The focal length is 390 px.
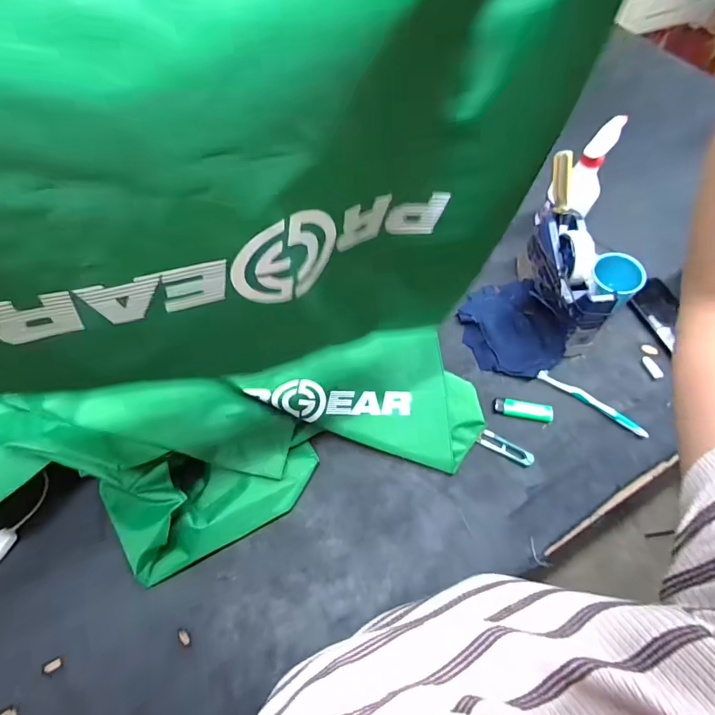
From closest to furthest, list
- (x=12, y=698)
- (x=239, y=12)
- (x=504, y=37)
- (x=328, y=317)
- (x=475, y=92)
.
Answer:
(x=239, y=12)
(x=504, y=37)
(x=475, y=92)
(x=328, y=317)
(x=12, y=698)

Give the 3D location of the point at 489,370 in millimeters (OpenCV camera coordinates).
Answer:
(204, 21, 598)

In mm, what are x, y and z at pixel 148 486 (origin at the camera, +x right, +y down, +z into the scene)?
(-240, 147, 442)

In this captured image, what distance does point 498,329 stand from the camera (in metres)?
0.63

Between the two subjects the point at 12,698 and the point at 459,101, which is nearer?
the point at 459,101

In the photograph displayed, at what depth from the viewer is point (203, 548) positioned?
459 mm

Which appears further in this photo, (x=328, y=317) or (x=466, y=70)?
(x=328, y=317)

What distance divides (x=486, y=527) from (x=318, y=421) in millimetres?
256

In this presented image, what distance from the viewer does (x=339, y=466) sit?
20.93 inches

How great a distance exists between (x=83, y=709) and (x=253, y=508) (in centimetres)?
26.1

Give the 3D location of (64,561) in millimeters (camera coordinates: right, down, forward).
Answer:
(-362, 252, 478)

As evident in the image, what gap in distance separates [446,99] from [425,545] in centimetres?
46.1

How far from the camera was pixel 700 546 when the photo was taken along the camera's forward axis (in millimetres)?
197

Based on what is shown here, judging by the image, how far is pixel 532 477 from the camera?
524 mm

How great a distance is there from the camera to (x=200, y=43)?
138mm

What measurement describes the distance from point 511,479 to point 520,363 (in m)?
0.18

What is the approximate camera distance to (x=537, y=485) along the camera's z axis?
1.710ft

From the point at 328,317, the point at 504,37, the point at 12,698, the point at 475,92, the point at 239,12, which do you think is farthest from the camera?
the point at 12,698

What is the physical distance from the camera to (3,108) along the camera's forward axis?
12.8cm

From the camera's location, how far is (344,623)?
44.7 centimetres

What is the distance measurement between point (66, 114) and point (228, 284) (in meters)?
0.10

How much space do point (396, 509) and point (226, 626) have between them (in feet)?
0.78

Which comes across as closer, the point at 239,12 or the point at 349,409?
the point at 239,12
